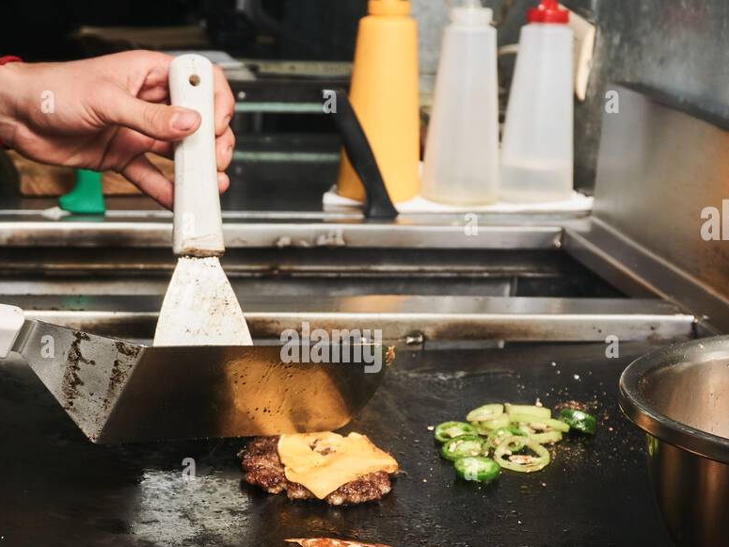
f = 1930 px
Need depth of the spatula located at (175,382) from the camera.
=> Around 1.12 meters
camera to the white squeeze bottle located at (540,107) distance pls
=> Around 1.68 meters
